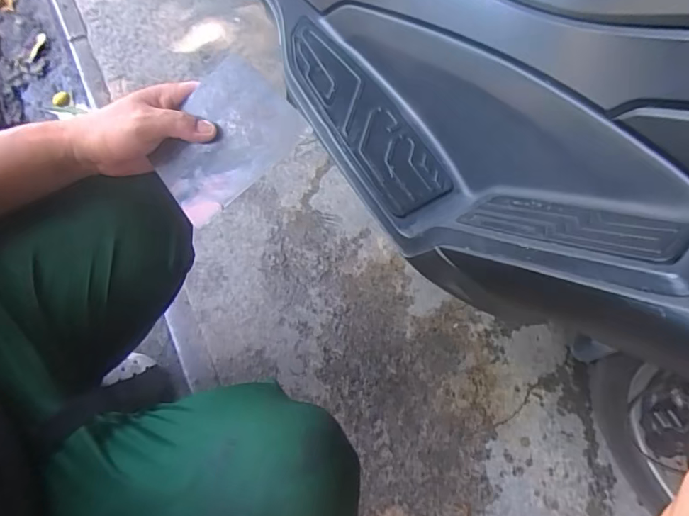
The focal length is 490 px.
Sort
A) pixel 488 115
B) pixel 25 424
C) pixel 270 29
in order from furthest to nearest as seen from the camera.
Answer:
pixel 270 29
pixel 488 115
pixel 25 424

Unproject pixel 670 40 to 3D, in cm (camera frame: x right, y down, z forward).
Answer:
(23.6, -15.7, 35.2)

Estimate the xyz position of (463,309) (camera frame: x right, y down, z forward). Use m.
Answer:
(0.227, 0.098, 0.923)

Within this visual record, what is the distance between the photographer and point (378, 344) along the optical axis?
34.32 inches

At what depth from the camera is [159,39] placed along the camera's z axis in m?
1.238

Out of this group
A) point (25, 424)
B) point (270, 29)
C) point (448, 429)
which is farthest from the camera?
point (270, 29)

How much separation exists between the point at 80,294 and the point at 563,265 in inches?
17.35

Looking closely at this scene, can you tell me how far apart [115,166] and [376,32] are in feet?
1.264

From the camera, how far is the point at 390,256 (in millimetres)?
964

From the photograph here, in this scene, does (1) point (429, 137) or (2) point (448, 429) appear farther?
(2) point (448, 429)

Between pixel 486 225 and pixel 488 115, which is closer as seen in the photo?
pixel 486 225

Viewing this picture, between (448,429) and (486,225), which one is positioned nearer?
(486,225)

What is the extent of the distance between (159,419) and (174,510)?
0.092 m

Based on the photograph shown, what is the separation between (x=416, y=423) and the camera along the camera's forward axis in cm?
80.8

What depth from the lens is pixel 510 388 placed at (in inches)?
33.52

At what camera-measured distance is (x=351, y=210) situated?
1.006 m

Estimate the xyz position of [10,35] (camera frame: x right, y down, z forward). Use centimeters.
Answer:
(-88.4, -58.9, 128.8)

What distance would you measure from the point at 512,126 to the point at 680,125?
0.199 m

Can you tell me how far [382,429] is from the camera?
2.628 ft

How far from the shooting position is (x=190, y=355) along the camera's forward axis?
852 millimetres

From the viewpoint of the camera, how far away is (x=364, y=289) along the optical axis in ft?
3.040

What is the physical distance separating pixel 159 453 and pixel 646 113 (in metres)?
0.477

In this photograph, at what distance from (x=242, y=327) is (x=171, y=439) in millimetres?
467
